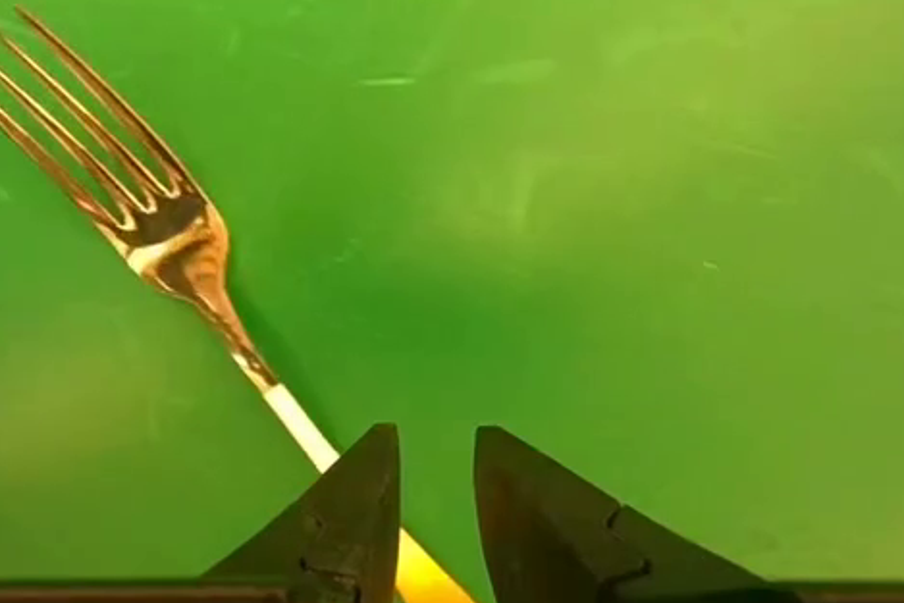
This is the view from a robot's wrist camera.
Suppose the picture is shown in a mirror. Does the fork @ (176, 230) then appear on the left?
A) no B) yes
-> A)
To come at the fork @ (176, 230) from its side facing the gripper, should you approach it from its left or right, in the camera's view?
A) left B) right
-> B)
